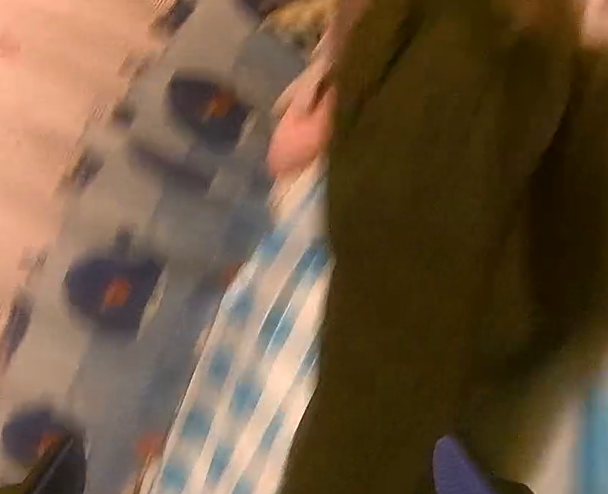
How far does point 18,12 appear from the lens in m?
0.881

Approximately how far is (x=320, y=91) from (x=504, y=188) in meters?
0.648

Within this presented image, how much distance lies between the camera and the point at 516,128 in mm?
218

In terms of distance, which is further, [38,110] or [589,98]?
[38,110]

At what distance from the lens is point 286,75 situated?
1106 millimetres

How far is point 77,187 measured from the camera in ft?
3.110

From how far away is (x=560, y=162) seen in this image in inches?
9.05

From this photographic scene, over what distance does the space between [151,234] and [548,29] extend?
0.920m

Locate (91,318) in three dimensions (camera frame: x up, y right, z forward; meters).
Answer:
(-0.157, -0.494, 0.973)

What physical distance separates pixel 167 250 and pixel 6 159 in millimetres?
454

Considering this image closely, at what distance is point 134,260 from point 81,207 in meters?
0.178

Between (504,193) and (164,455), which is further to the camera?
(164,455)

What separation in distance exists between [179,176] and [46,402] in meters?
0.636

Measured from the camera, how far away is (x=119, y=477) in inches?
38.71

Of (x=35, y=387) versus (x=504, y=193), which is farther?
(x=35, y=387)

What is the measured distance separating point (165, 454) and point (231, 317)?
296mm

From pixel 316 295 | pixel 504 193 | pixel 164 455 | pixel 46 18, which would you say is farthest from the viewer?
pixel 46 18

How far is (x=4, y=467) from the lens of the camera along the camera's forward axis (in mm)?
884

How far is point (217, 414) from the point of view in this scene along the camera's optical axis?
69.4 cm

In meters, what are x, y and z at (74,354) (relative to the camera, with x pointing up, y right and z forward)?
(-0.242, -0.541, 0.962)

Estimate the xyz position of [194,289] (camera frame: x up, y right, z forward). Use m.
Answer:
(-0.097, -0.256, 1.049)

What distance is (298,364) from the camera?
1.909 ft

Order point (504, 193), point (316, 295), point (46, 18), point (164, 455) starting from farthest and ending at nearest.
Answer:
point (46, 18) > point (164, 455) > point (316, 295) > point (504, 193)
